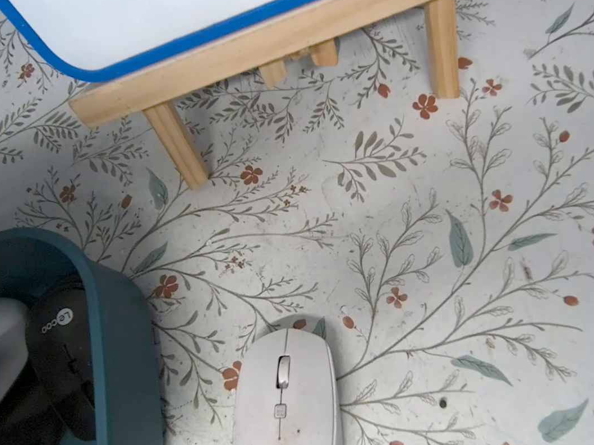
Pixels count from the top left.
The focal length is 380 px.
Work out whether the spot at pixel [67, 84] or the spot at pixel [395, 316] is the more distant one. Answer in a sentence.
Of the spot at pixel [67, 84] and the spot at pixel [395, 316], the one with the larger depth is the spot at pixel [67, 84].
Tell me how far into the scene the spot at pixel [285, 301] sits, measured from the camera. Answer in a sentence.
The spot at pixel [285, 301] sits 243 mm from the camera.
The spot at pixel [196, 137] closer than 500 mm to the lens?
yes
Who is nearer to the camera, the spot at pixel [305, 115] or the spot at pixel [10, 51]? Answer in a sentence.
Checking the spot at pixel [305, 115] against the spot at pixel [10, 51], the one with less depth is the spot at pixel [305, 115].
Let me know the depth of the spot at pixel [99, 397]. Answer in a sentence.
The range from the camera to the spot at pixel [99, 397] is 186 mm.
